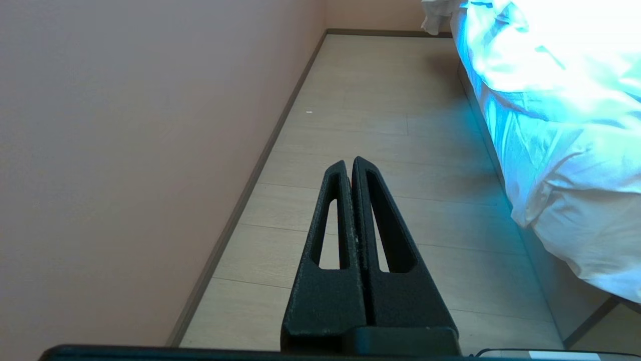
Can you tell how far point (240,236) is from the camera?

In this image, the depth of point (240,236) is roughly 1.002 metres.

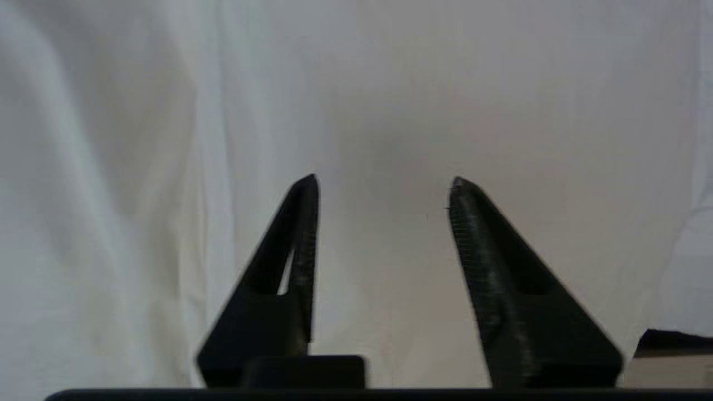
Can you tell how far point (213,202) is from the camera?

In this image, the depth of point (213,202) is roughly 0.196 metres.

